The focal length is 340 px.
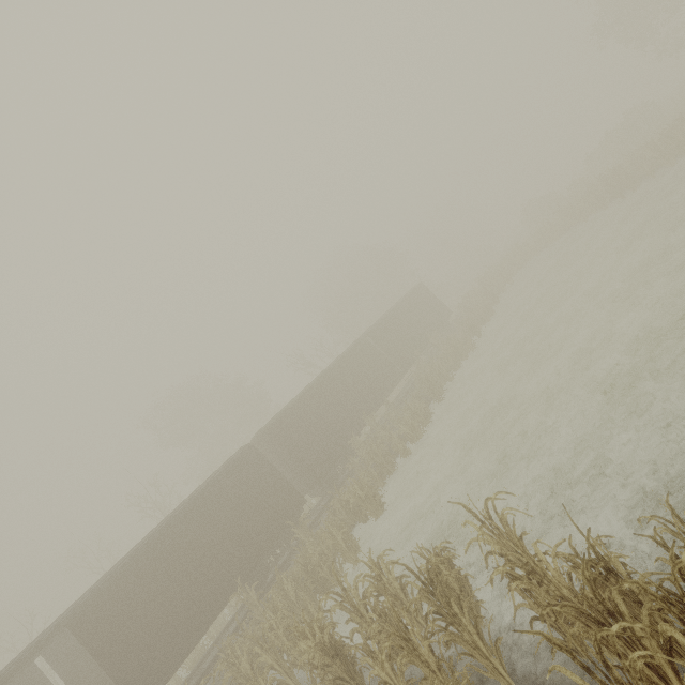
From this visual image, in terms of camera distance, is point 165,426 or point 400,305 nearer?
point 400,305

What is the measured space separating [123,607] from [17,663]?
8.42ft

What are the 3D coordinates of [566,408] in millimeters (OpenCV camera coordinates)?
(6373, 1871, 9734)

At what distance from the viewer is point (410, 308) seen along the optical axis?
26.2m

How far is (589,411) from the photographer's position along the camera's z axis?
348 inches

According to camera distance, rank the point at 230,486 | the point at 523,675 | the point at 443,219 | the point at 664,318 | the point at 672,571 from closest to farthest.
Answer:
1. the point at 672,571
2. the point at 523,675
3. the point at 664,318
4. the point at 230,486
5. the point at 443,219

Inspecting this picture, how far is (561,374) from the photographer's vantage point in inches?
453

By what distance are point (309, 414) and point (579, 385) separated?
1187 centimetres

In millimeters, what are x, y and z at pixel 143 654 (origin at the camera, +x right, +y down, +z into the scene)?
(-6295, 9892, 10859)

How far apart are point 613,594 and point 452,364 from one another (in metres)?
18.1

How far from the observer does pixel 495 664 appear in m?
4.85

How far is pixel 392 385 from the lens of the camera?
2134cm

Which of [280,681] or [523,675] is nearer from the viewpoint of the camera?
[523,675]

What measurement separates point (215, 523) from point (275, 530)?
2456 millimetres

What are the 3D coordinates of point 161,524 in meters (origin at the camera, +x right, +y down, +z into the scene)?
(-6.93, 6.97, 13.08)

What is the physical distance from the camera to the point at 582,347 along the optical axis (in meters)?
11.8

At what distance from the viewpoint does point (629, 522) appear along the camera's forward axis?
18.2 feet

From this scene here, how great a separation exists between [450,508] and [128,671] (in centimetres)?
1106

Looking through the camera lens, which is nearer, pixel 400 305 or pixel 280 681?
pixel 280 681

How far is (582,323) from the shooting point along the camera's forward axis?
13.2 meters

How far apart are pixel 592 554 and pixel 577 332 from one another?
9.63 meters

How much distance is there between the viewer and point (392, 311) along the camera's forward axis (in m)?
24.8

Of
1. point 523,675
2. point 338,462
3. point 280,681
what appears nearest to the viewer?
point 523,675
